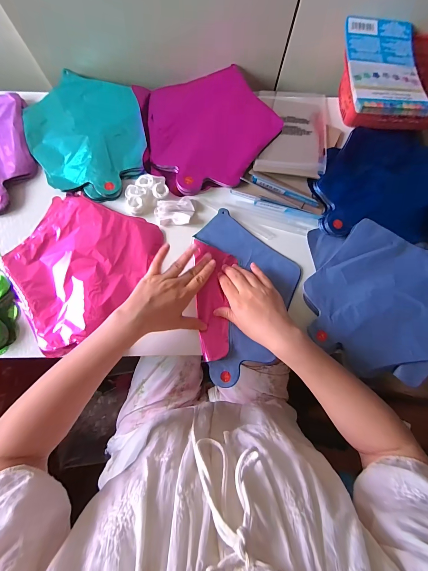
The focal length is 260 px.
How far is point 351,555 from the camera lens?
0.20 metres

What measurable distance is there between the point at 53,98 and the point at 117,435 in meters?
0.66

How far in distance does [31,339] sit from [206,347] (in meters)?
0.27

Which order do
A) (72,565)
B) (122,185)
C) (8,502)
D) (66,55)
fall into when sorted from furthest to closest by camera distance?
(66,55) → (122,185) → (8,502) → (72,565)

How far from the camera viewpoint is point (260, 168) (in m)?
0.46

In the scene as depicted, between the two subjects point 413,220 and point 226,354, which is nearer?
point 226,354

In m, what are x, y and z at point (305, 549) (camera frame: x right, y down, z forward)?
(0.069, 0.200, 0.195)

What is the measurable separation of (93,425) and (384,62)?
1.13 metres

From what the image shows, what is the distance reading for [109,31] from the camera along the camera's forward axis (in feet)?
1.69

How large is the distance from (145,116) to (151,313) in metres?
0.36

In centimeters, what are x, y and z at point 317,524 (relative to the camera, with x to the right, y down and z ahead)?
(8.6, 19.8, 21.4)

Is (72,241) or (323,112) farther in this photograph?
(323,112)

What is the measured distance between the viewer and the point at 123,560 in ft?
0.61

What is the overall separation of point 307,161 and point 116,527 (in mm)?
552

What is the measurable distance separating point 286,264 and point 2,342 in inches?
18.06

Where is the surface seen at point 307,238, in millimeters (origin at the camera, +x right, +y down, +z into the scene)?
(161, -80, 443)

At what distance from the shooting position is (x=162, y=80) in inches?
23.38

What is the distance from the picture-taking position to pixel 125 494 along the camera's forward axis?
0.771 feet

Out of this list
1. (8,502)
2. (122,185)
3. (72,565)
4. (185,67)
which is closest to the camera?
(72,565)

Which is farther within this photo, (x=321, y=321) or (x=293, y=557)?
(x=321, y=321)

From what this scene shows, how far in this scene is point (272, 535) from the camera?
206 millimetres

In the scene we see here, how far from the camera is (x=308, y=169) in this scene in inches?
18.17

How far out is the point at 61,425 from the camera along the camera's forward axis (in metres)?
0.30
